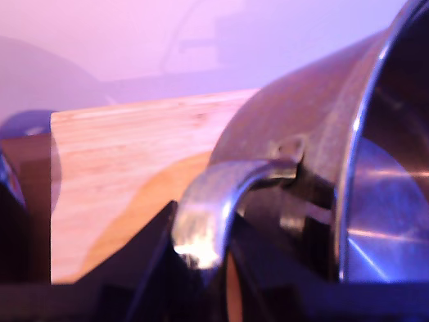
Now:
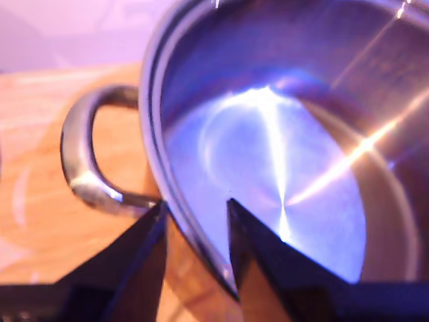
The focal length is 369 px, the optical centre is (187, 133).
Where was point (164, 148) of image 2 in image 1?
moved
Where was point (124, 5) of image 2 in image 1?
[164, 53]
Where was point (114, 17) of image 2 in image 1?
[155, 64]
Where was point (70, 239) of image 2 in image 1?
[113, 240]
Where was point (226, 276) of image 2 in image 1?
moved
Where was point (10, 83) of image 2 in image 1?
[70, 117]
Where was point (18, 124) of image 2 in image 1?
[75, 149]
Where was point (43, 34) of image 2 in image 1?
[98, 79]
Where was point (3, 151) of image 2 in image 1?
[63, 170]
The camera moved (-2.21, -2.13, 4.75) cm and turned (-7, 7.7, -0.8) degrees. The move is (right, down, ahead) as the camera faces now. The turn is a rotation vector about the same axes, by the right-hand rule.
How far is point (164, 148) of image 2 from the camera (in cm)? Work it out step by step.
Same point in image 1: it moved, so can't triangulate
Estimated depth: about 14.8 cm
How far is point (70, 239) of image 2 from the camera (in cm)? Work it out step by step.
Same point in image 1: (113, 240)
Lens distortion: small
Without the rotation = (113, 240) rotated by (7, -7.7, 0.8) degrees = (61, 194)
Disparity in y = 194 - 239 = -45 px
Pixels from centre = 194 - 133 = 61 px
Depth = (focal length * move down - pixels from centre * move ahead) / disparity = (369 * (-2.13) - 61 * 4.75) / (-45) = (-785.97 - 289.75) / (-45) = -1075.72 / (-45) = 23.9 cm
